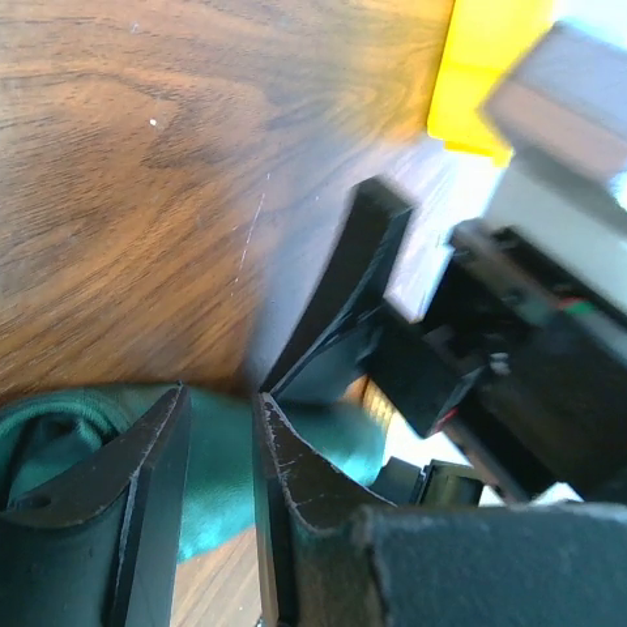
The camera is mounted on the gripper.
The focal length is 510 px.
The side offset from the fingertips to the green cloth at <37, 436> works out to 3.7 cm to the left.
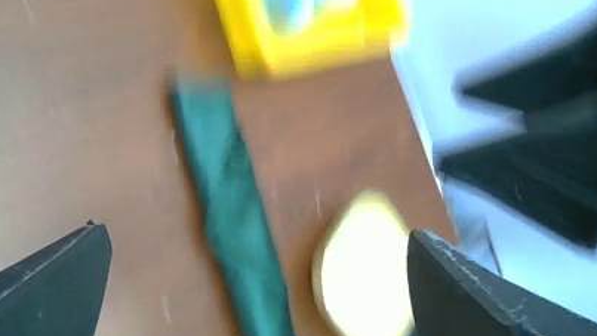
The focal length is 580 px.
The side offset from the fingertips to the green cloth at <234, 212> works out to 3.8 cm to the left.
